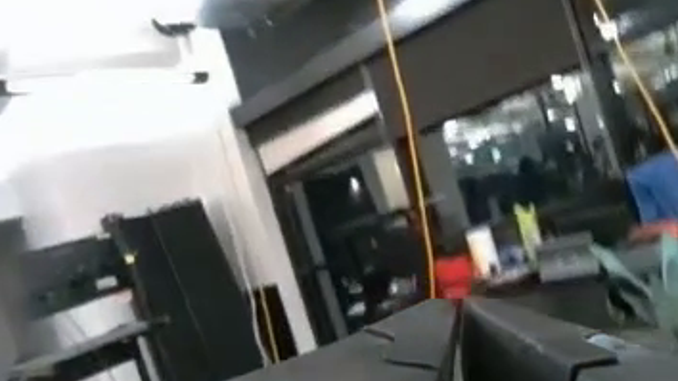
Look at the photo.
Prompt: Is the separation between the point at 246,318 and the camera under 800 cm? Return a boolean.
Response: True

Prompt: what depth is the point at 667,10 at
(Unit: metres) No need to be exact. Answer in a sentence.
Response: From the viewpoint of this photo, the point at 667,10 is 2.36 m away.

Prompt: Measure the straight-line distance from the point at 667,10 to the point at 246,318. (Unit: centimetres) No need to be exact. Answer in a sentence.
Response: distance from the point at 667,10 to the point at 246,318 is roughly 270 cm

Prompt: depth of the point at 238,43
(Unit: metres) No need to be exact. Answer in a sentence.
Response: From the viewpoint of this photo, the point at 238,43 is 3.84 m away.

